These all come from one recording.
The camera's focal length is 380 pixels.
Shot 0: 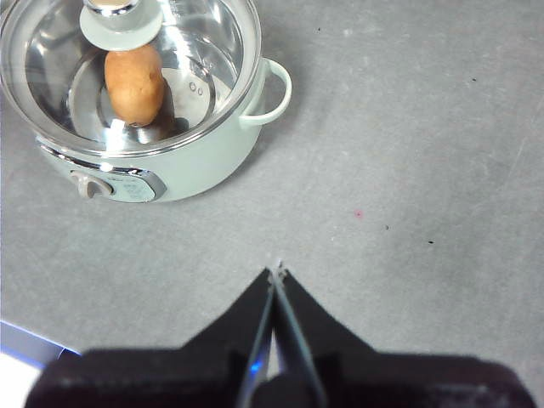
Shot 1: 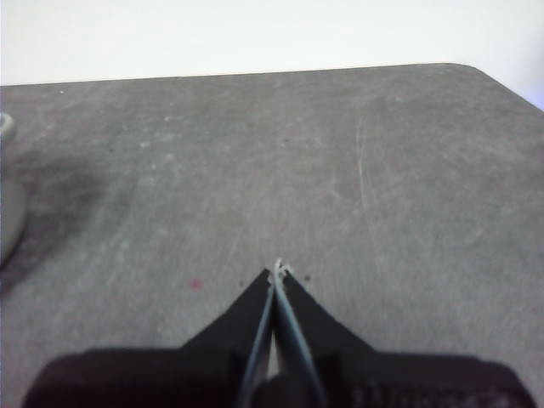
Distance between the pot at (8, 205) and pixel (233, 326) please 11.8 inches
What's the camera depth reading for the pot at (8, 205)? 12.0 inches
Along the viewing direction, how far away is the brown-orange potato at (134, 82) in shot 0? 15.0 inches
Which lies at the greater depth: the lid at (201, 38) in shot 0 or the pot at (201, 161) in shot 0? the lid
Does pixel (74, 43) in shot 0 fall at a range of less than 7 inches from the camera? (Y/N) N
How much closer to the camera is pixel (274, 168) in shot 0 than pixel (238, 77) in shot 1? 9.4 inches
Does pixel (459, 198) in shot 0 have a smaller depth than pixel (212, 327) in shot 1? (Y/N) N
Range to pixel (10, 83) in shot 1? 28.0 inches
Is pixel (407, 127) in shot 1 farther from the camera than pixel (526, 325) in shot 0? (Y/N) Y
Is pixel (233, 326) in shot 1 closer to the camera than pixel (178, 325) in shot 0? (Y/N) Y
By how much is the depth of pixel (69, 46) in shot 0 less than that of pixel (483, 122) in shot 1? 5.1 inches
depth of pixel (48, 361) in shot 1 10.0 inches
